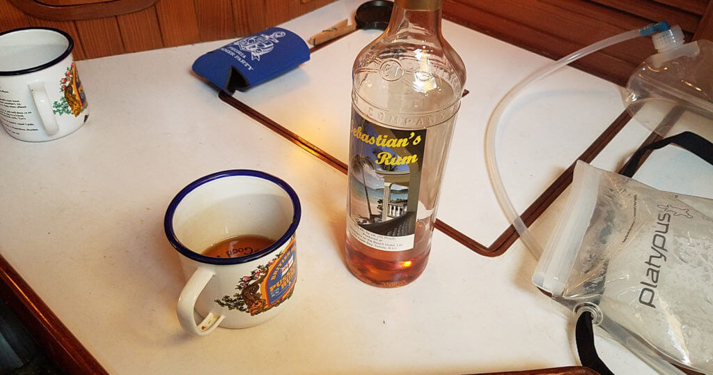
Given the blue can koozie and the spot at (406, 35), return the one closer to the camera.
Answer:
the spot at (406, 35)
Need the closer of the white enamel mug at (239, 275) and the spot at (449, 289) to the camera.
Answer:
the white enamel mug at (239, 275)
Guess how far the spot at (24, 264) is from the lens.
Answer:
about 552 mm
